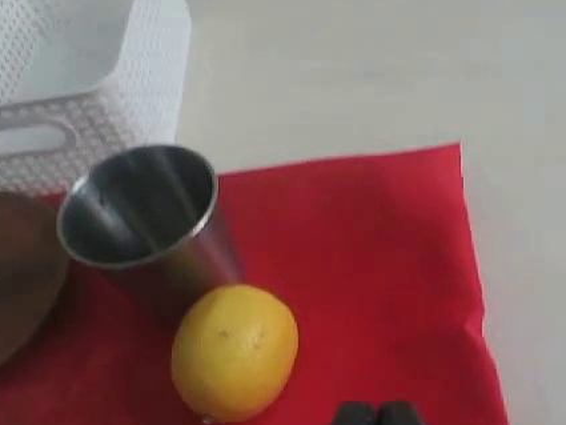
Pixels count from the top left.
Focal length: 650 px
For it to be horizontally centred in the picture, the cup would have to travel to the right.
In this picture, the yellow lemon is positioned, with respect to the cup, to the right.
Vertical direction in the photo, the yellow lemon to the cup: up.
